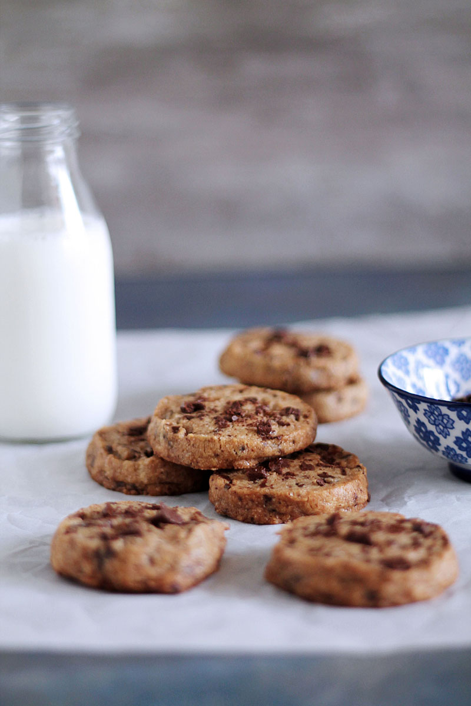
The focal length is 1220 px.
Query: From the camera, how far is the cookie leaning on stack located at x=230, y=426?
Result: 47.8cm
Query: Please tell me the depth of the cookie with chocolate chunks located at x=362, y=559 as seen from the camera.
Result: 39.7cm
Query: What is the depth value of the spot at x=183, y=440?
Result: 46.9cm
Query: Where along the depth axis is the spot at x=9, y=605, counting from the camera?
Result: 40.5cm
